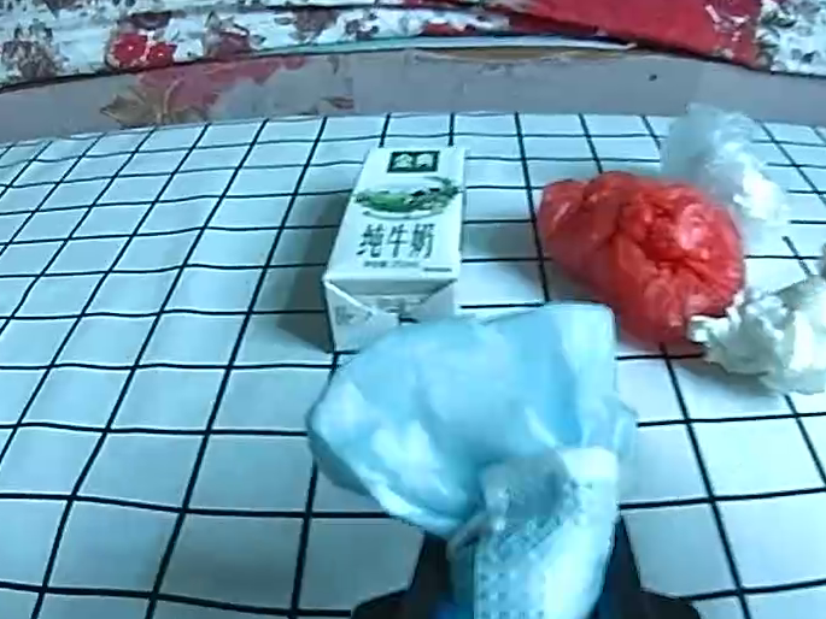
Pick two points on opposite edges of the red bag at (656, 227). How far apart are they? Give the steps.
Real size: about 6.2 cm
Edges: (593, 290), (695, 189)
Apparent size = sqrt((695 - 593)^2 + (290 - 189)^2) = 144 px
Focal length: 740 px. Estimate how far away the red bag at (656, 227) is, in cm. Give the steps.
Depth = focal length * real size / apparent size = 740 * 6.2 / 144 = 31.9 cm
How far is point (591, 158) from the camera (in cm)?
45.2
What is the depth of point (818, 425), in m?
0.271
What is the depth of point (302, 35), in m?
0.524
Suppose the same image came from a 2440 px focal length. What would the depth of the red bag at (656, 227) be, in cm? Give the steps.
Depth = focal length * real size / apparent size = 2440 * 6.2 / 144 = 105.1 cm
